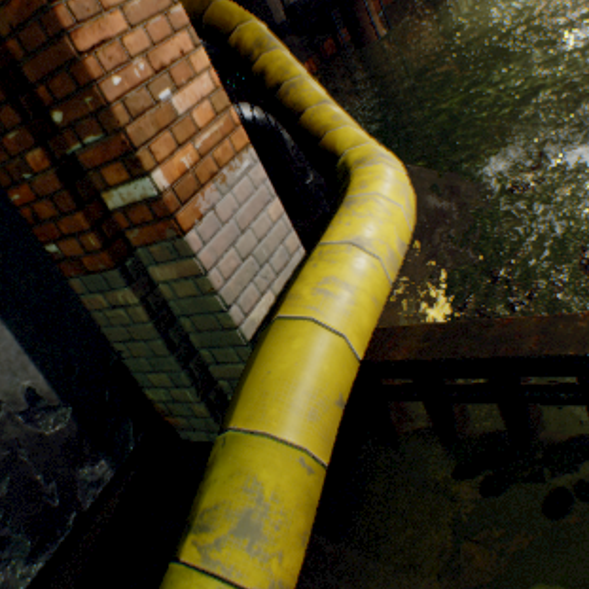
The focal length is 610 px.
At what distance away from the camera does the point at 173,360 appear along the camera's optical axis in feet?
8.58

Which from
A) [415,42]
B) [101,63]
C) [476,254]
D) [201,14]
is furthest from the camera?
[415,42]

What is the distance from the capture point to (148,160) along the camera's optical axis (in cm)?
223

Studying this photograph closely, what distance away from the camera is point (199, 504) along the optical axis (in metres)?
2.09

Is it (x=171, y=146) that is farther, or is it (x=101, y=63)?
(x=171, y=146)

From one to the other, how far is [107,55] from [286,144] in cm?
419

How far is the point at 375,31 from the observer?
1871 cm

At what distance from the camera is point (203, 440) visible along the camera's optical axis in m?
2.92

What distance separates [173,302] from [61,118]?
0.89 meters

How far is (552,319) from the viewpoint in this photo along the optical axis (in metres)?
2.42

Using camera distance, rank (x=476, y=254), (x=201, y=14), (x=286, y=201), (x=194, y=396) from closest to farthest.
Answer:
(x=194, y=396) < (x=476, y=254) < (x=201, y=14) < (x=286, y=201)

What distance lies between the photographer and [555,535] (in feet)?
8.33

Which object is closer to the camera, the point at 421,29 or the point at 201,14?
the point at 201,14

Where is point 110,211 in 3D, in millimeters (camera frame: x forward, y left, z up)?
(2406, 766, 345)

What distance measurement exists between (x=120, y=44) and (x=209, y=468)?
5.25 feet

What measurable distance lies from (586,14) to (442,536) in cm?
2916

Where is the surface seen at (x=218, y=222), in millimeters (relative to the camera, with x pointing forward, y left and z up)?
(2518, 332, 303)

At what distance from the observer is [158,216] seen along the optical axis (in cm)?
233

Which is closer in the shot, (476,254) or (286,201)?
(476,254)

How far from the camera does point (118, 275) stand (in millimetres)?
2409

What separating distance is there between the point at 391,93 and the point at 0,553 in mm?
19528

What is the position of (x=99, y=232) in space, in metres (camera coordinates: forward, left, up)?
(2.35, 0.79, 0.25)

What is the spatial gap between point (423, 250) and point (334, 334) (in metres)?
2.07
